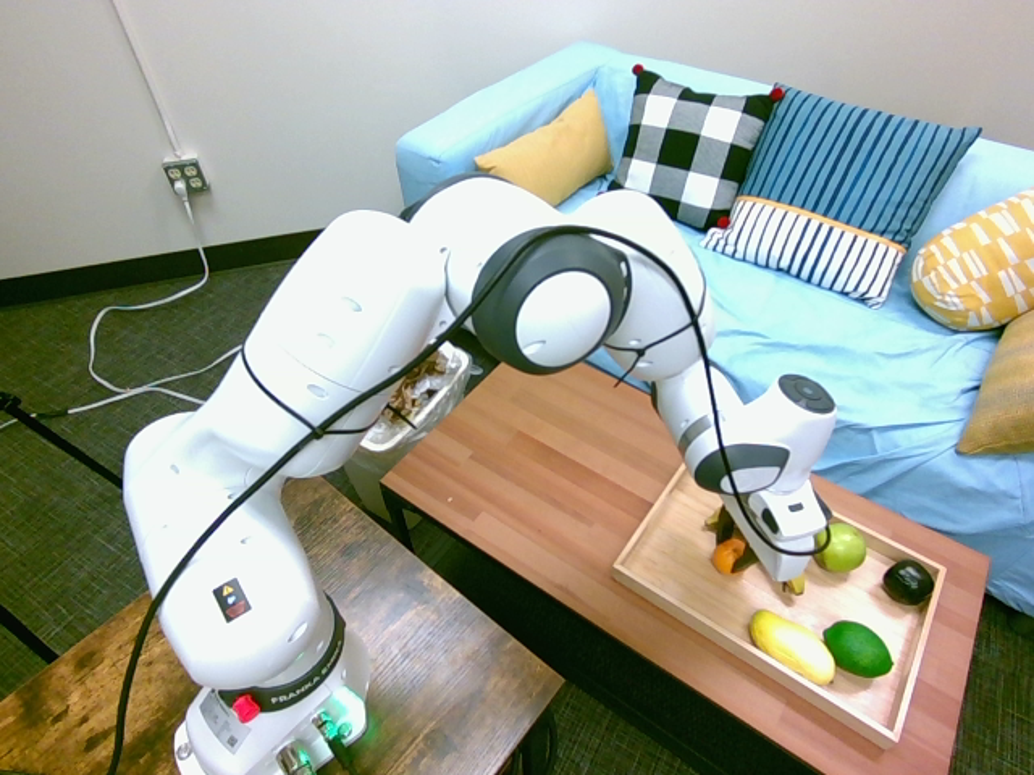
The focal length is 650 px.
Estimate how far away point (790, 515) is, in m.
0.804
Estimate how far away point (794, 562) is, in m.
0.827
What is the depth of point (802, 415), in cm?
73.1
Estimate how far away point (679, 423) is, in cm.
79.3
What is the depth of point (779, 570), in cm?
84.7
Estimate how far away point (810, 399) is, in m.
0.736
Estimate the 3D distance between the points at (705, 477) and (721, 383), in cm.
12.8
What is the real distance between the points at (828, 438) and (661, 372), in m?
0.309
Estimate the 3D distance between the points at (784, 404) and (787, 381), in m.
0.035
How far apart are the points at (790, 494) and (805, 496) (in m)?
0.020
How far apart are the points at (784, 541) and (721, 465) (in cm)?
16.8
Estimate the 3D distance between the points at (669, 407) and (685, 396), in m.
0.025
